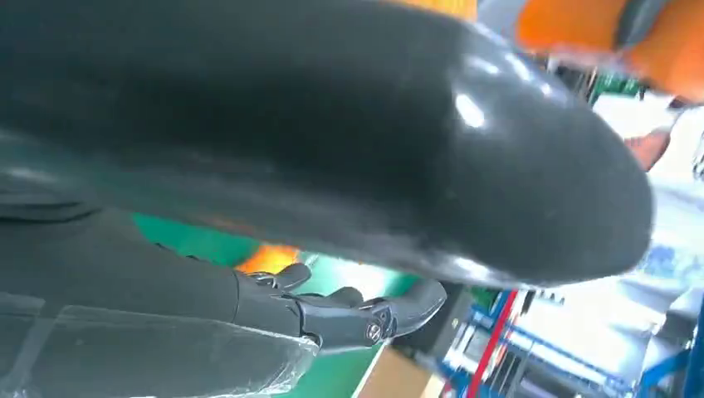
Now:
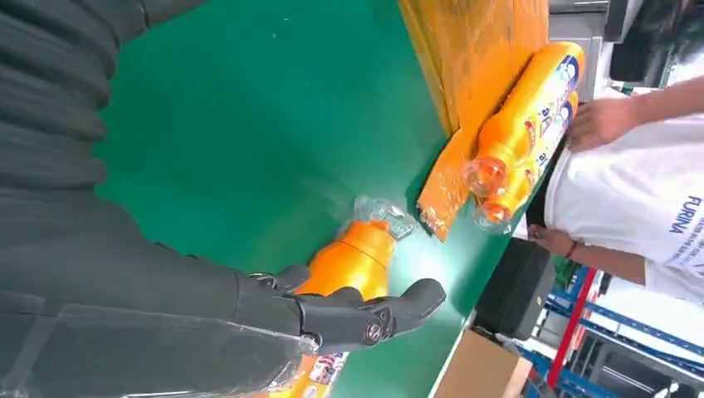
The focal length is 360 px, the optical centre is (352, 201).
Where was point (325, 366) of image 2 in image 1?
hidden
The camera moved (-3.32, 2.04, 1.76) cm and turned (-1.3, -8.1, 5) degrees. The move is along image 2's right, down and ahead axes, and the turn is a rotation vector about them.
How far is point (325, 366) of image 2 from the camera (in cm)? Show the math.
In image 1: hidden, so can't triangulate
Depth ≈ 27.7 cm
